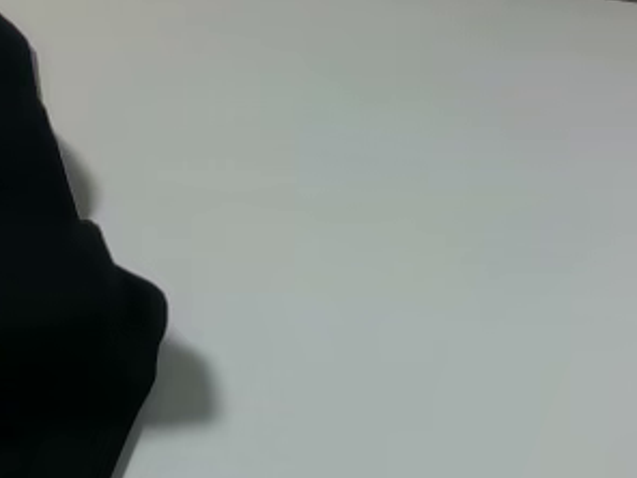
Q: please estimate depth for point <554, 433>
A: approx. 48.0 cm
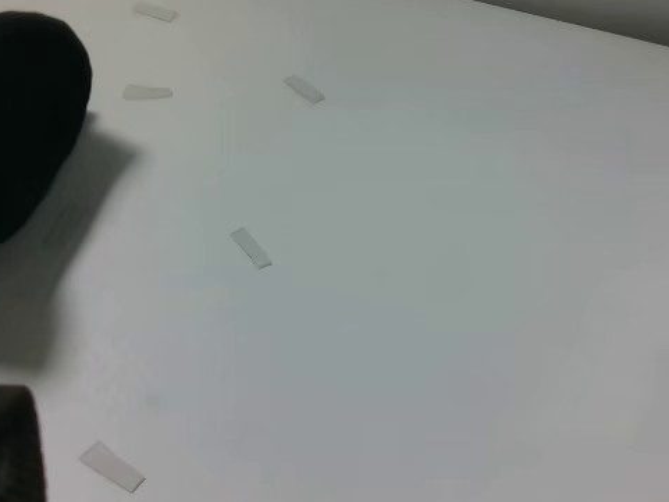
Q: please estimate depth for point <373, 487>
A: approx. 36.1 cm
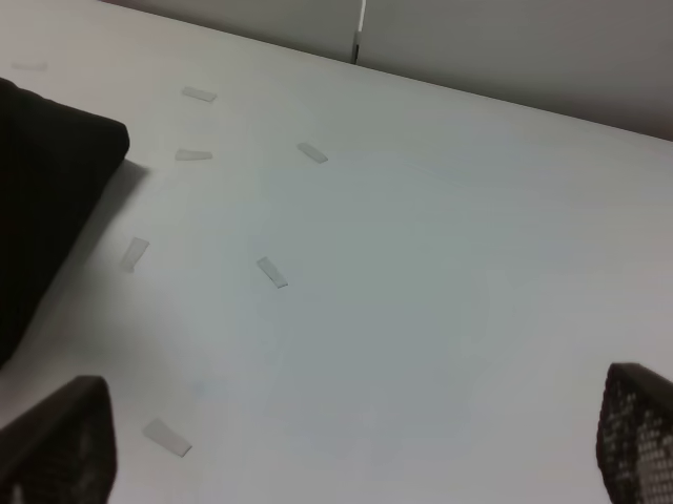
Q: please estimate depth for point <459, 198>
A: approx. 55.7 cm
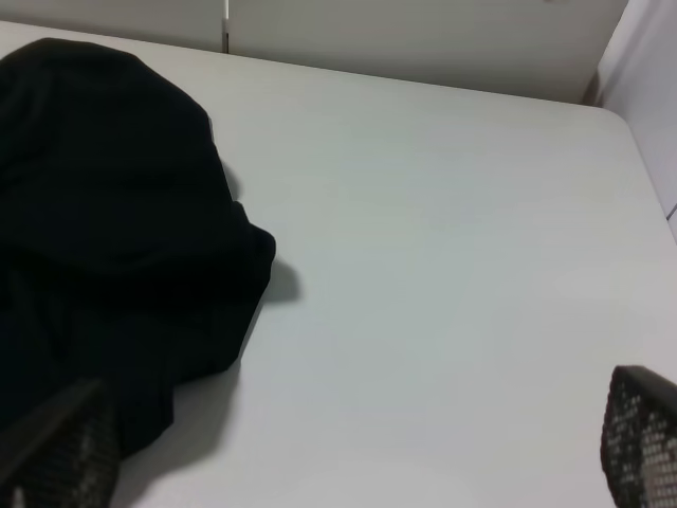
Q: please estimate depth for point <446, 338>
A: approx. 45.9 cm
